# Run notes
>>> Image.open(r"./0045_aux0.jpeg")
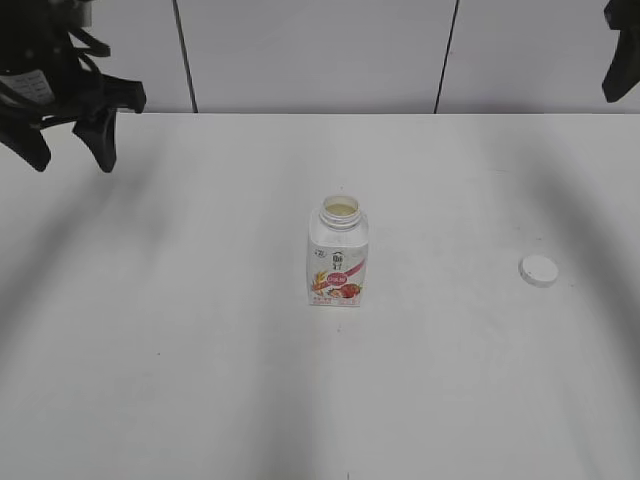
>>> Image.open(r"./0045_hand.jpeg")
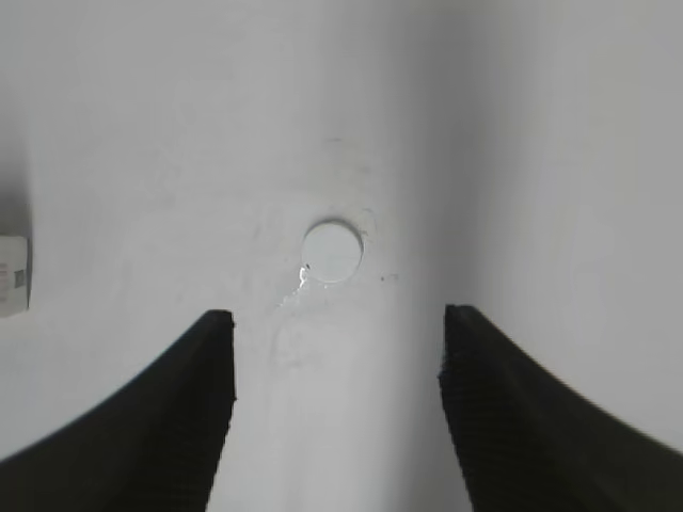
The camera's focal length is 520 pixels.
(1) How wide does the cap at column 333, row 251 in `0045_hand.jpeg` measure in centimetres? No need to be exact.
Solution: 4 cm
